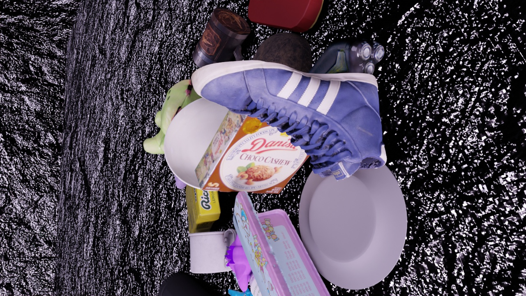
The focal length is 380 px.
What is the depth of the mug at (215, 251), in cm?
66.6
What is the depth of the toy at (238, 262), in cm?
58.7
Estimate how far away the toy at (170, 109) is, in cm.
84.7
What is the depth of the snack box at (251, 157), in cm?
54.2
